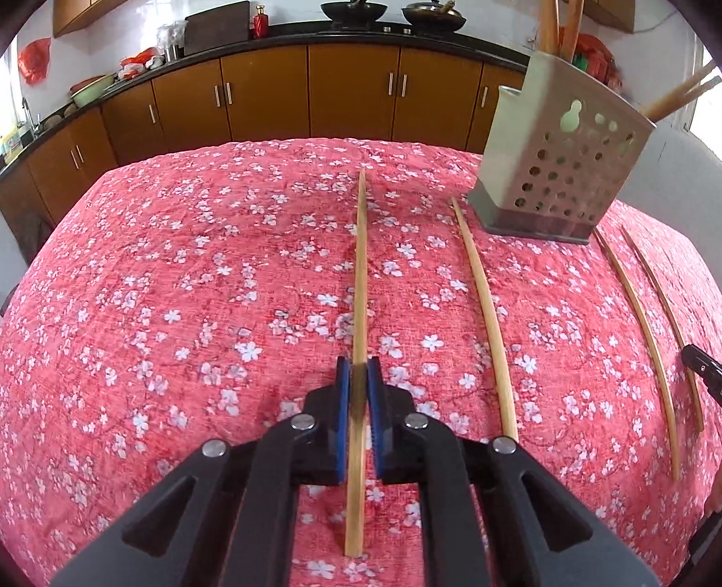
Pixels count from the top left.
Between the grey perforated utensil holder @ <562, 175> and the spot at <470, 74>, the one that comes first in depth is the grey perforated utensil holder @ <562, 175>.
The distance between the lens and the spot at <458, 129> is 117.7 centimeters.
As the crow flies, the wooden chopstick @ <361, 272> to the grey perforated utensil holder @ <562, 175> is 16.7 centimeters.
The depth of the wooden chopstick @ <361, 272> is 16.5 centimeters.
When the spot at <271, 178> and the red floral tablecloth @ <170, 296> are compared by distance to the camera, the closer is the red floral tablecloth @ <170, 296>.
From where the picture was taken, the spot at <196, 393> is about 11.7 centimeters away.
